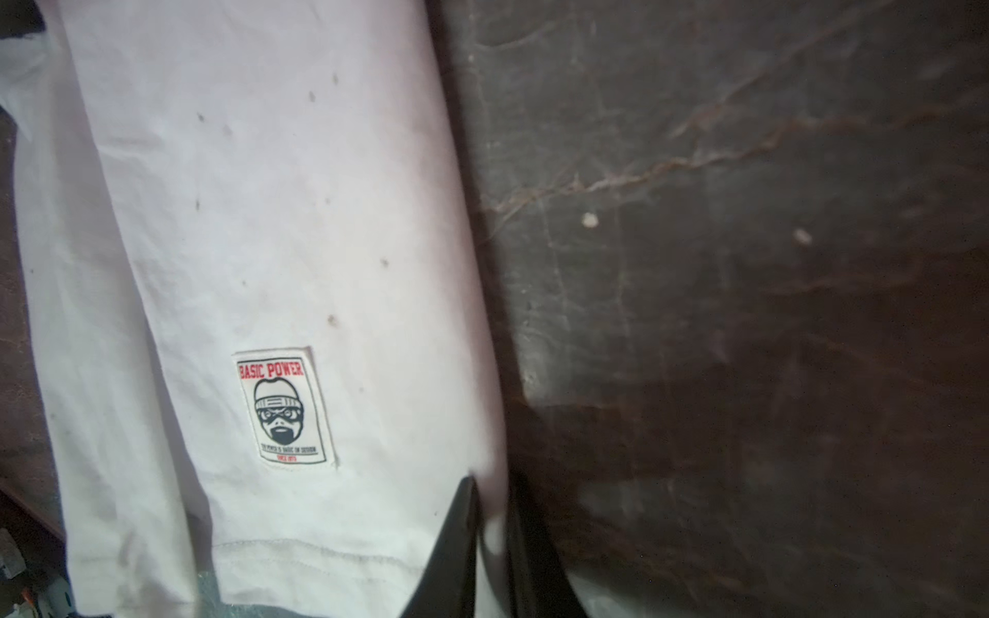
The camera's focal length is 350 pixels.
Relative move from jaws to the cloth at (266, 151)?

Left 6.1 centimetres; up 7.9 centimetres; forward 4.4 centimetres.

How much more must the gripper move forward for its fingers to be level with the small sewn label at (276, 374)?

Roughly 2.9 centimetres.

Estimate the sideways and vertical offset of the small sewn label at (276, 374) from the gripper's line of sight.

Left 6.7 centimetres; up 1.8 centimetres.

